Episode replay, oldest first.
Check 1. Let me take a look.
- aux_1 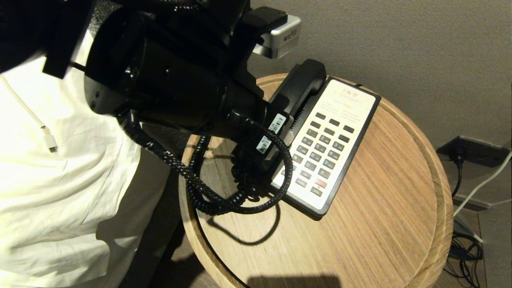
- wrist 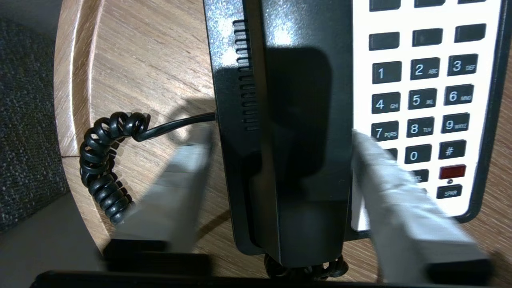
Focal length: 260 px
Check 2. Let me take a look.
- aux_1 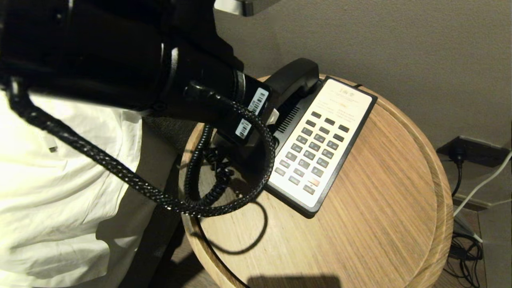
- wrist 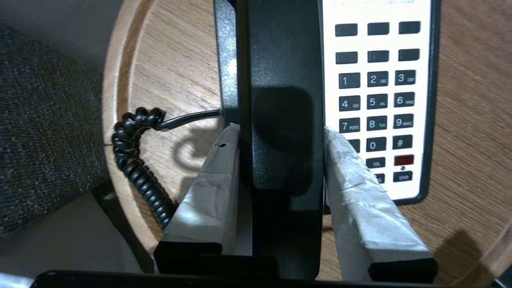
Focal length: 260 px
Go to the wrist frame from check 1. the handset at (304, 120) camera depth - 10.2 centimetres
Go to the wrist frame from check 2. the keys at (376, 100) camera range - 18.5 centimetres
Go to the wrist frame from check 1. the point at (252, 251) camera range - 15.2 centimetres
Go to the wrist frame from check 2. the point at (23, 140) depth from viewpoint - 30.1 centimetres
